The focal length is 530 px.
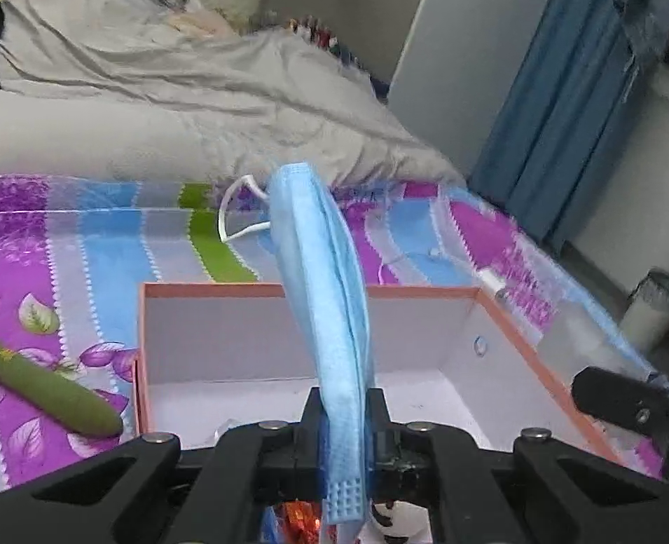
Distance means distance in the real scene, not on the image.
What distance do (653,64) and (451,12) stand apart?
887mm

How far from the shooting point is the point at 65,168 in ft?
1.922

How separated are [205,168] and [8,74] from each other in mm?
476

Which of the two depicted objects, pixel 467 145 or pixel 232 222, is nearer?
pixel 232 222

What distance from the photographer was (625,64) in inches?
71.46

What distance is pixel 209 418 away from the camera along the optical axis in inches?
17.43

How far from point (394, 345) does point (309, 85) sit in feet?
2.421

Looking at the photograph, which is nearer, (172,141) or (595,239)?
(172,141)

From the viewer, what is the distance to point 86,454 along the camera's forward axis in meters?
0.373

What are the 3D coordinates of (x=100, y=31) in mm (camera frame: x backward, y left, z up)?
(-890, 466, 478)

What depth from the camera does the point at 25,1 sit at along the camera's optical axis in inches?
32.97

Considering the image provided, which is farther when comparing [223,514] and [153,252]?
[153,252]

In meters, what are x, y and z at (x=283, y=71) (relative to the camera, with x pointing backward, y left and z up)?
(-1.099, 0.114, 0.443)

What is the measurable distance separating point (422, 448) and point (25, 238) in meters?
0.578

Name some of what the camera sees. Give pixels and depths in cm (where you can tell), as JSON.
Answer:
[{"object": "open box", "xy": [223, 329], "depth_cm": 44.4}, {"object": "folded blue face mask", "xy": [327, 287]}, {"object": "grey duvet", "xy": [137, 118], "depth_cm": 67.7}]

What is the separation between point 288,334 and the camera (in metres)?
0.471

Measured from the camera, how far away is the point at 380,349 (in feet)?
1.713

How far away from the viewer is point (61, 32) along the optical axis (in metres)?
0.835
